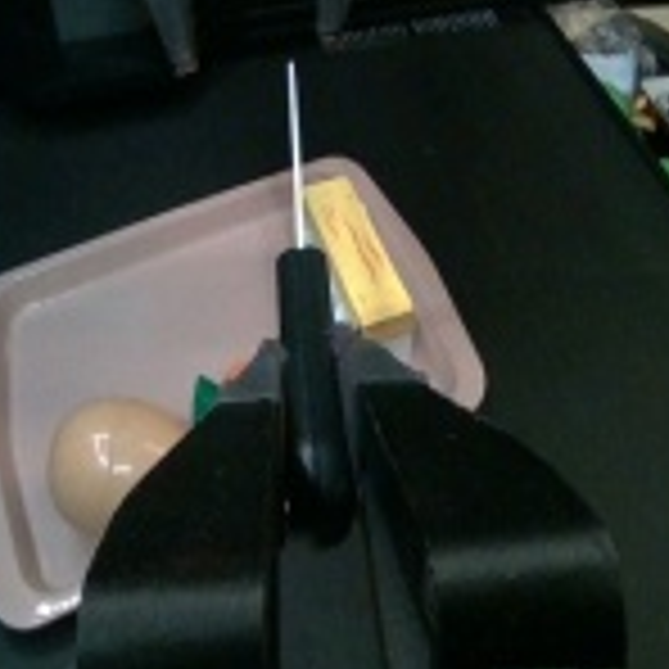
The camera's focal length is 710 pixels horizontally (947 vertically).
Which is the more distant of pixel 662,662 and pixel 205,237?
Pixel 205,237.

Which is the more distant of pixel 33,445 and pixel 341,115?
Pixel 341,115.

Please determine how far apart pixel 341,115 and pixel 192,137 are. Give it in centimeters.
10.5cm.

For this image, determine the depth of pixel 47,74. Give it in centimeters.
48.9cm.

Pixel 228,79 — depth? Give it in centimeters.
52.0cm.

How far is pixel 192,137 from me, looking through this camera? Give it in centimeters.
48.2cm.

